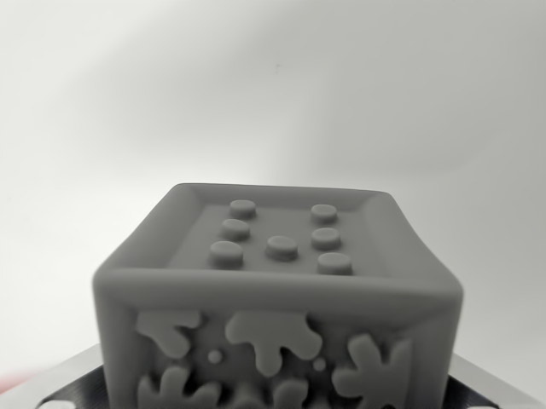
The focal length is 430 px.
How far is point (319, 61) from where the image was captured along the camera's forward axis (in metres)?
0.175

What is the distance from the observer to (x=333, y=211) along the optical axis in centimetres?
9.4

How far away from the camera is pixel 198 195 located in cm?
10.2

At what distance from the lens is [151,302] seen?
6.8 centimetres

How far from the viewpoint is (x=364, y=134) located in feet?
0.601

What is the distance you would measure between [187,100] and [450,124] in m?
0.111

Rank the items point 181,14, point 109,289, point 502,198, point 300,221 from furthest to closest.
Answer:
point 502,198 → point 181,14 → point 300,221 → point 109,289

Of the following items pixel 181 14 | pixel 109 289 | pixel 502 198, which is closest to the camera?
pixel 109 289

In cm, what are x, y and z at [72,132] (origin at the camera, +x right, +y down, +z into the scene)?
(-8.8, -3.1, 18.3)

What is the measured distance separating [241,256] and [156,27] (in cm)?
13.2

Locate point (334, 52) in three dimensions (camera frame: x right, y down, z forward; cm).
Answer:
(2.2, -6.2, 17.4)

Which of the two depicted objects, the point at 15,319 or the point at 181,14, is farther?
the point at 15,319

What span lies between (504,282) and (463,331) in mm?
31

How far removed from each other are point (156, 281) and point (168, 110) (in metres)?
0.127

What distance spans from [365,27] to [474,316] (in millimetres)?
142

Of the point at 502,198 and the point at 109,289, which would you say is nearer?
the point at 109,289

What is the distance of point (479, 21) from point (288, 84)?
0.078 meters

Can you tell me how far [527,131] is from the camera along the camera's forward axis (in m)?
0.183

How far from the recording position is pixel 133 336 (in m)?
0.070

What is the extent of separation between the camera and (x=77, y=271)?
202mm

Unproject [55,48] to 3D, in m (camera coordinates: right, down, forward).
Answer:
(-0.090, -0.063, 0.173)

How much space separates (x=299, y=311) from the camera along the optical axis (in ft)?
0.225
